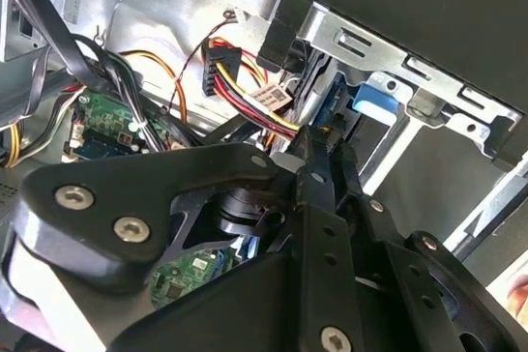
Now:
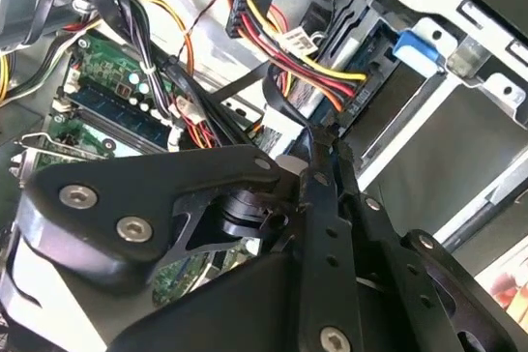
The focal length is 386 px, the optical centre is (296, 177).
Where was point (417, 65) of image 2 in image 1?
[377, 116]
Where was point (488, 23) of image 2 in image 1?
[436, 74]
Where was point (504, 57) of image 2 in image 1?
[457, 102]
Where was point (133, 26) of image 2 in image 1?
[121, 86]
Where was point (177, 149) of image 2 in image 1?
hidden
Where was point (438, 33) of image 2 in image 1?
[392, 83]
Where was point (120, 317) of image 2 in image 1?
on the gripper
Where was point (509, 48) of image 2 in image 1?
[461, 94]
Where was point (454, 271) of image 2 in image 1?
on the gripper
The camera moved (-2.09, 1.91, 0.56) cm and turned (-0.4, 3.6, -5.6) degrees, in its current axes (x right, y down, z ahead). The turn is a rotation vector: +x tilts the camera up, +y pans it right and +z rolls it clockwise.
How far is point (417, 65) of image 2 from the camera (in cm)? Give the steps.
Match in image 1: (377, 116)
Lens distortion: small
Without the rotation = (377, 116) rotated by (0.4, -3.6, 5.6) degrees = (358, 121)
Shift in x = 358 − 417 = -59 px
Pixels from centre = 358 − 296 = 62 px
Depth = (focal length × move right − pixels from centre × move ahead) / shift = (386 × (-2.09) − 62 × 0.56) / (-59) = (-806.74 − 34.72) / (-59) = -841.46 / (-59) = 14.3 cm
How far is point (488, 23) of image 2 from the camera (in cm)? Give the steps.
Match in image 1: (436, 74)
Lens distortion: small
Without the rotation = (436, 74) rotated by (0.4, -3.6, 5.6) degrees = (419, 86)
Shift in x = 419 − 488 = -69 px
Pixels from centre = 419 − 296 = 123 px
Depth = (focal length × move right − pixels from centre × move ahead) / shift = (386 × (-2.09) − 123 × 0.56) / (-69) = (-806.74 − 68.88) / (-69) = -875.62 / (-69) = 12.7 cm
